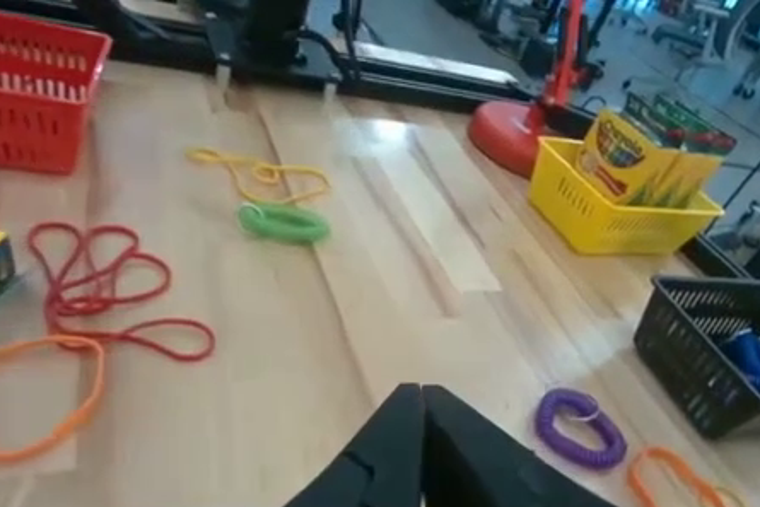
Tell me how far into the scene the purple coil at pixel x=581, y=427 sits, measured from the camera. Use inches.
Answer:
Approximately 12.7 inches.
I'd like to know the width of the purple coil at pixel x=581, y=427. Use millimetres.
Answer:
53 millimetres, roughly.
